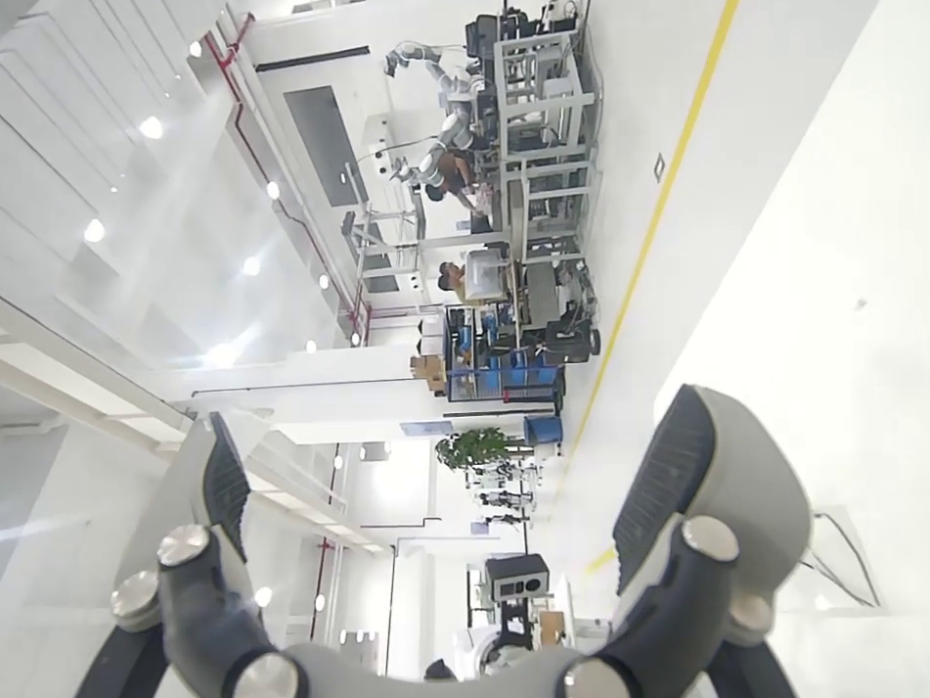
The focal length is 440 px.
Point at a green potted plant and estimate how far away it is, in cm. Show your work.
Pixel: (473, 448)
Endpoints: (437, 453), (507, 445)
Apparent size = sqrt((507 - 437)^2 + (453 - 445)^2) = 70 px
True size ≈ 105.3 cm
Depth = focal length * true size / apparent size = 440 * 105.3 / 70 = 661.9 cm
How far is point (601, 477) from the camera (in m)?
4.179
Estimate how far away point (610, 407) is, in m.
3.779
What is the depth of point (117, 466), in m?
4.917
